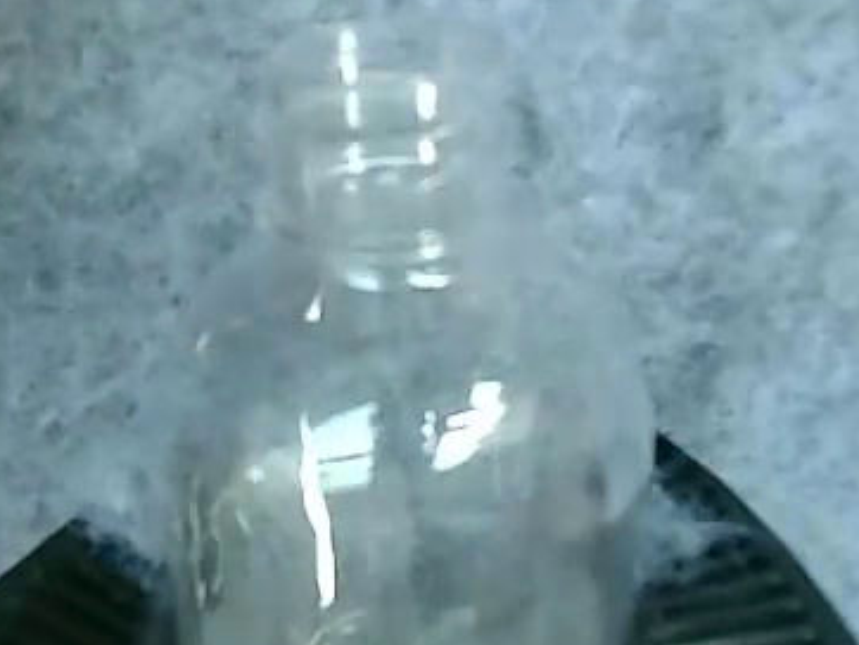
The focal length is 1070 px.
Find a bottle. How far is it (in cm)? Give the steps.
Location: (416, 444)
Opposite edges: (181, 448), (648, 467)
Apparent size = sqrt((648 - 181)**2 + (467 - 448)**2) = 467 px
True size ~ 4.7 cm
Depth = focal length * true size / apparent size = 1070 * 4.7 / 467 = 10.8 cm
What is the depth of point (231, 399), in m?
0.106
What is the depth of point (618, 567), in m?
0.100
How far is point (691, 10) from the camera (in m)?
0.097
